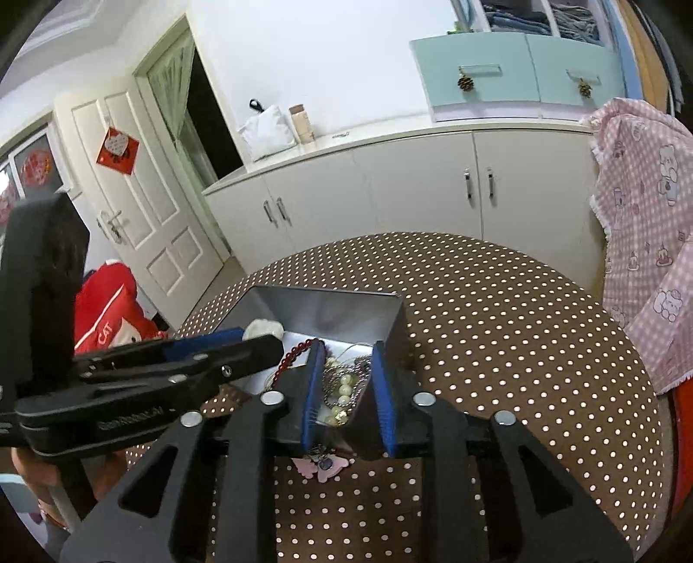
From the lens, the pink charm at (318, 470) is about 14.7 cm away.
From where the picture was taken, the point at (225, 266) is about 216.9 cm away.
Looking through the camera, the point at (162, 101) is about 138.8 cm away.
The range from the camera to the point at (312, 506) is 12.9 cm.
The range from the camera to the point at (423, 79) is 60.1 cm.
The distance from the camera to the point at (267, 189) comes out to 95.3 cm.
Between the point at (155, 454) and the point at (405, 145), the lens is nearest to the point at (155, 454).
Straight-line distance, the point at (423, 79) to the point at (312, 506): 91.9 cm.
